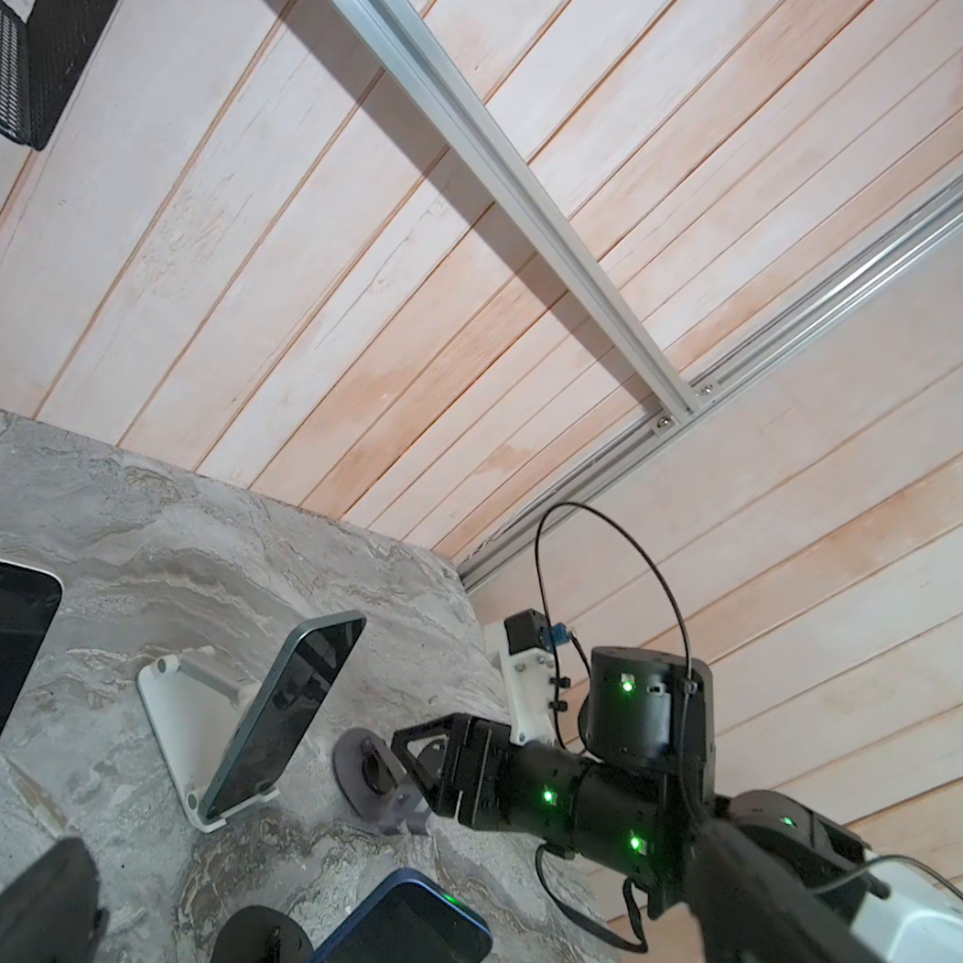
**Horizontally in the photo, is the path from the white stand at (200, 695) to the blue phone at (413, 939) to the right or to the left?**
right

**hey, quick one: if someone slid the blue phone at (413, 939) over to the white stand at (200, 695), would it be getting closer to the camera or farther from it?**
farther

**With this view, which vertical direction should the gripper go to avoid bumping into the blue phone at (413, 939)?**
up

